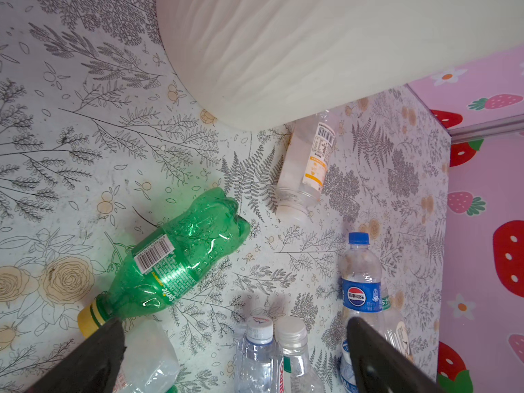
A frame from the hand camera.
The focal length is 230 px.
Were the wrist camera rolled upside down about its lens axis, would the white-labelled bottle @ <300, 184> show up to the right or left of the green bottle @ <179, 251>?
Left.

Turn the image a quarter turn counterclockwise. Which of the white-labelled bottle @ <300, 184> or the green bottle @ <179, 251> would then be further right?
The green bottle.

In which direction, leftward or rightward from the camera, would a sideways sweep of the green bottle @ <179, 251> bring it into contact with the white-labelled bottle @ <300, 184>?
Rightward.

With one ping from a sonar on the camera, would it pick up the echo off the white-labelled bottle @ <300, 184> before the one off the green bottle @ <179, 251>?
No.

